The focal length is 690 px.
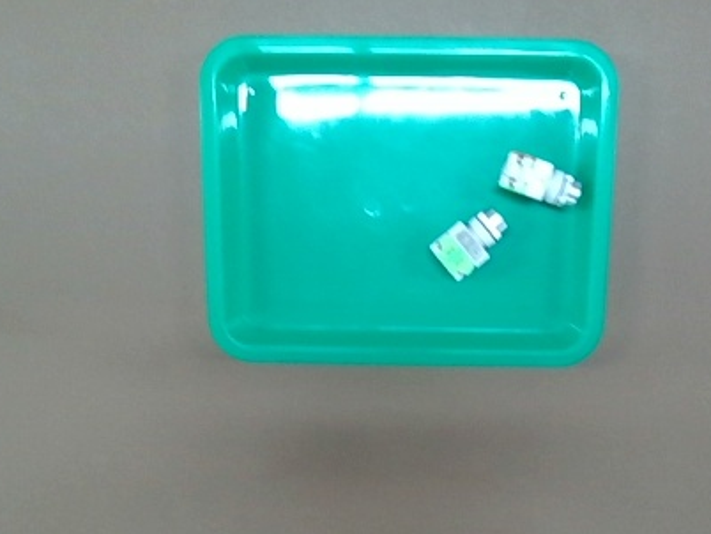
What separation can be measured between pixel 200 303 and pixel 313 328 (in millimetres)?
102

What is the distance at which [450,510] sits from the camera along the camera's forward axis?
0.615 m

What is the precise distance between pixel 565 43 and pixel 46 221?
458 millimetres

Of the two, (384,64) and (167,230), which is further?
(167,230)

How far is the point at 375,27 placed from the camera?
0.575 m

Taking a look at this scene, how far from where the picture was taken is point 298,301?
60.5 centimetres

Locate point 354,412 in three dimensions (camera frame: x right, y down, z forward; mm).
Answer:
(0, 132, 612)

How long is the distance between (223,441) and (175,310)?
0.415 feet

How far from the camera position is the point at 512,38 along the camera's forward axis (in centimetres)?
56.8

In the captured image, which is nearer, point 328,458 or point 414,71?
point 414,71

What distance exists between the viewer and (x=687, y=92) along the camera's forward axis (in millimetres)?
561

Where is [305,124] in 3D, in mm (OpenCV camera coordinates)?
(-41, -118, 588)

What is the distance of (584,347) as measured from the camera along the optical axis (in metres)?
0.560

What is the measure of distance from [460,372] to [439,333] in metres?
0.041

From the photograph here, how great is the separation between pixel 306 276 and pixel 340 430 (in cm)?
14.3

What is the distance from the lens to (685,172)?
56.8cm

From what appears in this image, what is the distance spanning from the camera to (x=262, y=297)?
23.88 inches

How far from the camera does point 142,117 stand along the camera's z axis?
1.961 ft

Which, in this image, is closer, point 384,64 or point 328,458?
point 384,64

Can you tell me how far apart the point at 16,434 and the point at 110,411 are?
0.092 m

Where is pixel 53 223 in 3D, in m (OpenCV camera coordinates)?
(-0.260, -0.037, 0.614)
